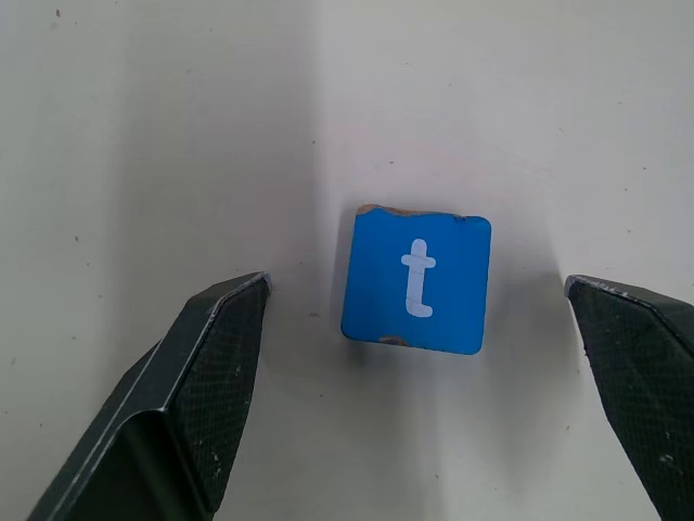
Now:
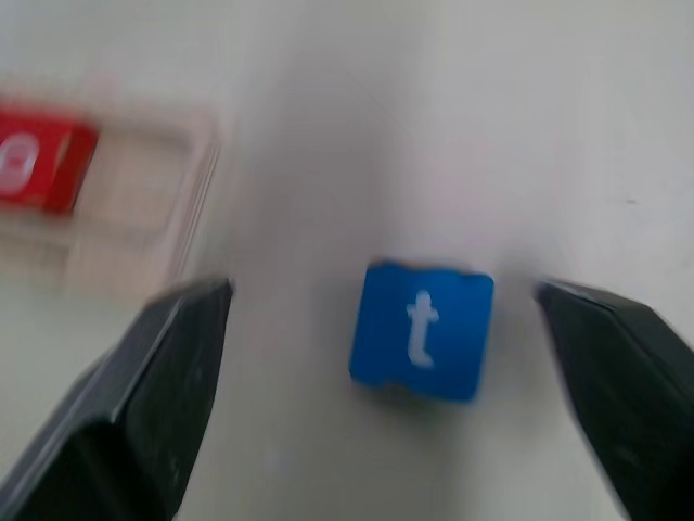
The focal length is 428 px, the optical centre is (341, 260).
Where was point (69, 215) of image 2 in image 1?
out of view
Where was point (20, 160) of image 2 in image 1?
out of view
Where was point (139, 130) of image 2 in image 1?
out of view
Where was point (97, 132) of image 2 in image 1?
out of view
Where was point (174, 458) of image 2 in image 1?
on the gripper
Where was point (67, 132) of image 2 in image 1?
out of view
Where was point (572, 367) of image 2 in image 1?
on the gripper
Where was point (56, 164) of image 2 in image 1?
out of view
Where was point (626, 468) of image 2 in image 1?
on the gripper
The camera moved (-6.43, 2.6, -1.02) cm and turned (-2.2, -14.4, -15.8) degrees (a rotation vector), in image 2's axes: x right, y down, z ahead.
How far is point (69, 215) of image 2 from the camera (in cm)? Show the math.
In image 1: out of view, so can't triangulate
Depth by eye ≈ 12.5 cm
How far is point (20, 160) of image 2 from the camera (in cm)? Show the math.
In image 1: out of view, so can't triangulate
Depth by eye ≈ 12.6 cm
